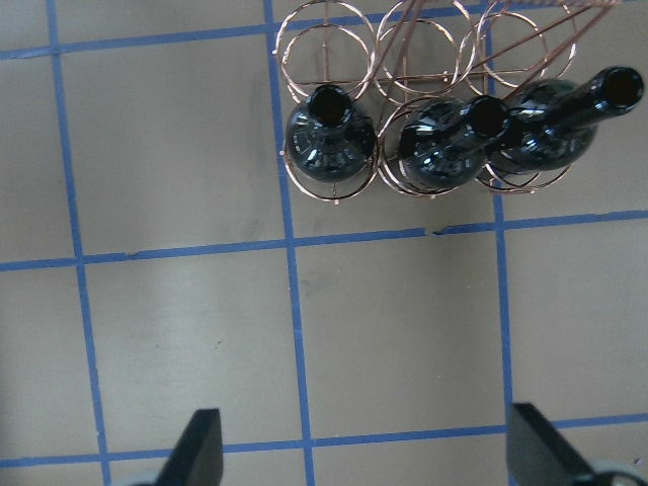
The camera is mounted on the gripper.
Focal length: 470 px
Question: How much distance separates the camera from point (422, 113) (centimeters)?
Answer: ~36.7 cm

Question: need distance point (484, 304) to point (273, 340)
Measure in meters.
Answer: ~0.245 m

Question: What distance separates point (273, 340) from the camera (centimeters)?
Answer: ~54.3 cm

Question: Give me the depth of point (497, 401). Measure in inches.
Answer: ~21.4 in

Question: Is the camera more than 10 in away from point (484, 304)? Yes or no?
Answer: Yes

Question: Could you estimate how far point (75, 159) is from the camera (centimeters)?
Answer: ~52.9 cm

